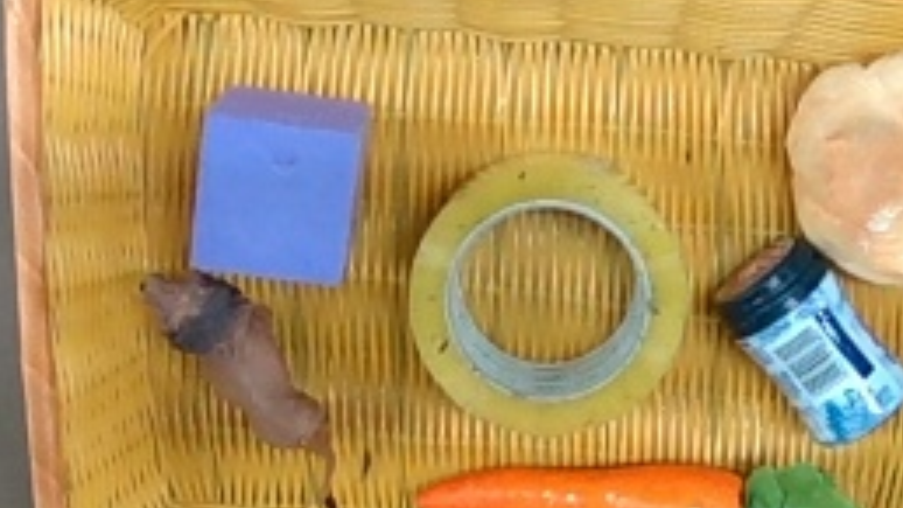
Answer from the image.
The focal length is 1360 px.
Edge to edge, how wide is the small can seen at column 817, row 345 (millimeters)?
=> About 42 millimeters.
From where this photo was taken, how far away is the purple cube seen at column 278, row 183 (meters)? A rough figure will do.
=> 0.52 meters or so.
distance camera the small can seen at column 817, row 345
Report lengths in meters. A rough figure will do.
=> Roughly 0.55 meters from the viewpoint.
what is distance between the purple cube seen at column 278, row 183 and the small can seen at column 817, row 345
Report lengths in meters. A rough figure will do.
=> They're about 0.22 meters apart.
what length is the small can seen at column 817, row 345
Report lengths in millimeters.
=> About 82 millimeters, I think.
